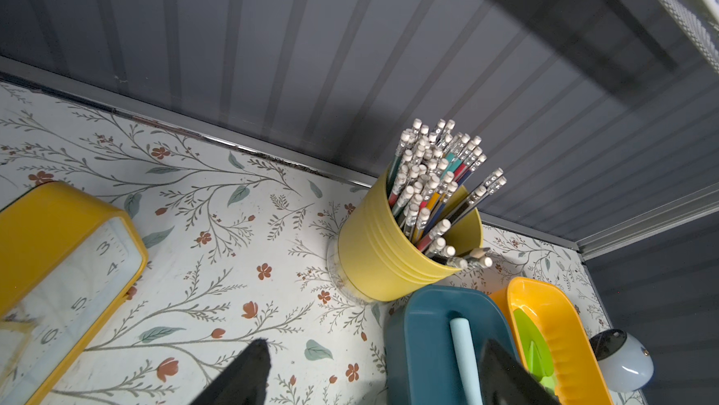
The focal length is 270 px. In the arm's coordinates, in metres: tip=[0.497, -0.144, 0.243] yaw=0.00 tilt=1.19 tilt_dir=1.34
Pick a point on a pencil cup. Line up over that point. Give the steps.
Pencil cup: pixel (380, 249)
Going straight down, the gripper lands at: (253, 397)
Gap right in the picture ≈ 0.061 m
Gap up in the picture ≈ 0.097 m
Picture right, in the arm's axes = (cos(yaw), sin(yaw)) = (cos(0.00), sin(0.00)) = (1.000, 0.000)
Picture up, in the arm's axes = (-sin(yaw), cos(yaw)) = (0.000, 1.000)
Move = gap right × picture right + gap up × picture up = 0.061 × (1.000, 0.000) + 0.097 × (0.000, 1.000) = (0.061, 0.097) m
Target = tip + move = (0.497, -0.144) + (0.061, 0.097) = (0.558, -0.047) m
Length of the move = √(0.061² + 0.097²) = 0.115 m
Already lined up (within 0.02 m)? 0.115 ≥ 0.02, so no
